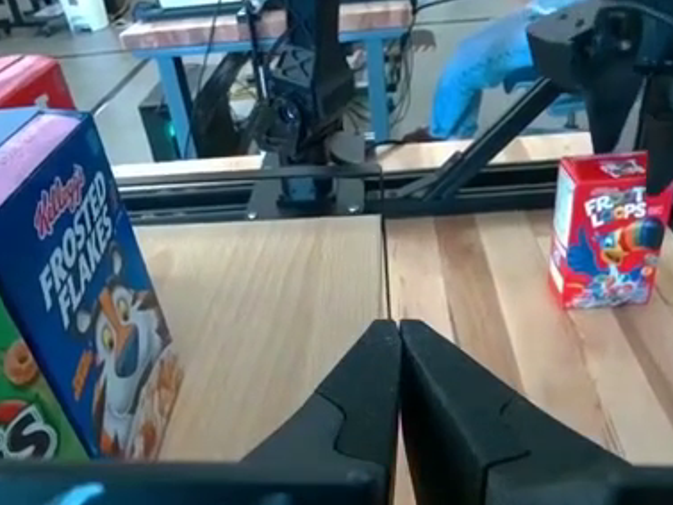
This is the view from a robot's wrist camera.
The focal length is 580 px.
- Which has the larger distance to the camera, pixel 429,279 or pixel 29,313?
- Pixel 429,279.
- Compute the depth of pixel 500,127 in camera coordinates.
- 0.569 m.
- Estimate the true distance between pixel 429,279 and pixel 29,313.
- 0.417 m.
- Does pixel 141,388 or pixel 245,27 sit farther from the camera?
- Pixel 245,27.
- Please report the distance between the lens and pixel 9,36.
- 5.518 m.
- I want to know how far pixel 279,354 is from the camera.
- 0.262 m.
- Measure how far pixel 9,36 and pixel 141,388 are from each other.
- 6.467 m.
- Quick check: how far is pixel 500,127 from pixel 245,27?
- 1.107 m.
